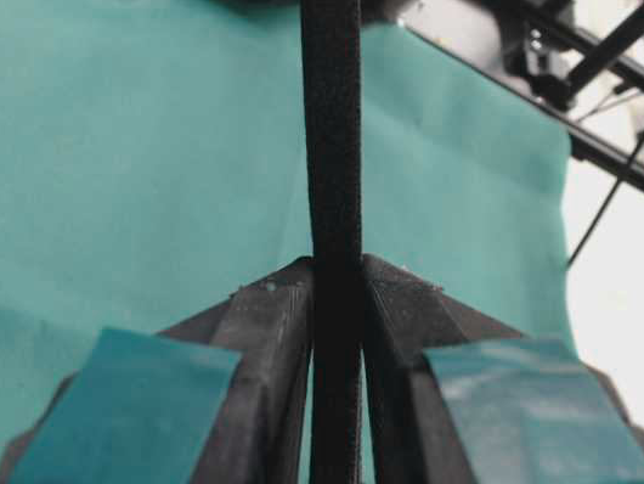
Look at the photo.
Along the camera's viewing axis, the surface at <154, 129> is 44.7 centimetres out.
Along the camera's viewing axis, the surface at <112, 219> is 39.8 centimetres out.
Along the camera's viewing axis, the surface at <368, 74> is 58.2 centimetres out.
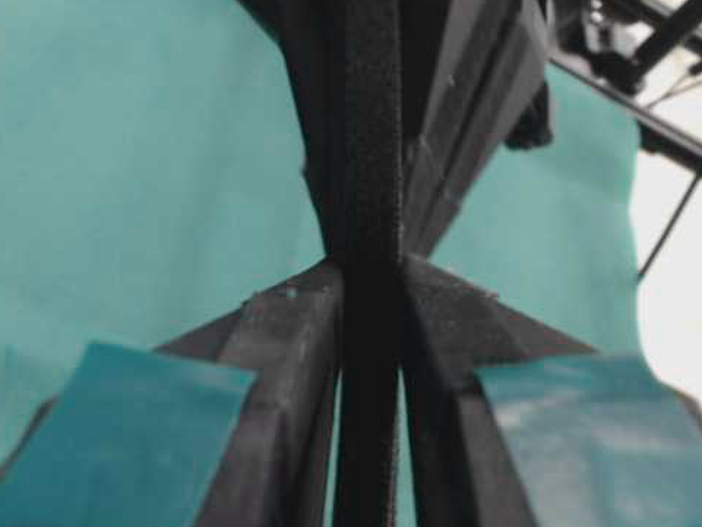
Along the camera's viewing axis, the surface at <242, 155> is 46.8 centimetres out.
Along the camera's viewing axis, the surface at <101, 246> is 39.6 centimetres out.
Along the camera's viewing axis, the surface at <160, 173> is 43.4 centimetres out.
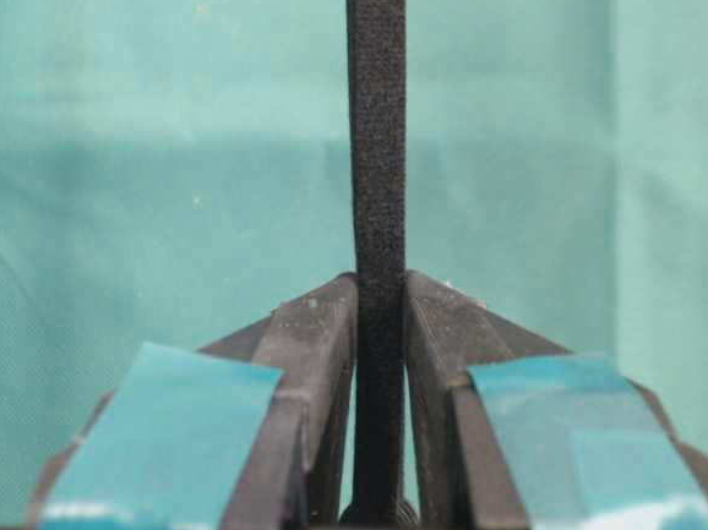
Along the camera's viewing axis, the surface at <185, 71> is 27.3 centimetres out.
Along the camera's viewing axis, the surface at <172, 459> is 7.1 centimetres out.
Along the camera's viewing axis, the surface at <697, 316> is 27.8 centimetres out.
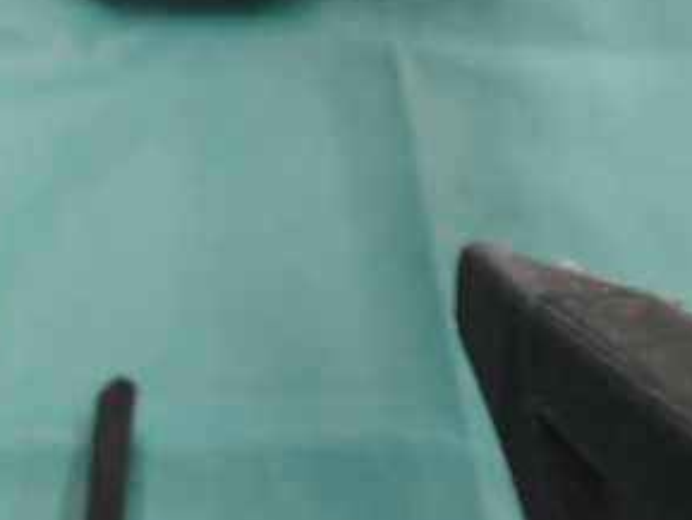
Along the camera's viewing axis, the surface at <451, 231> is 55.9 centimetres out.
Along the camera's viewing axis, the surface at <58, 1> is 67.3 centimetres out.
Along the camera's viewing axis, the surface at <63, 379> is 47.9 centimetres out.
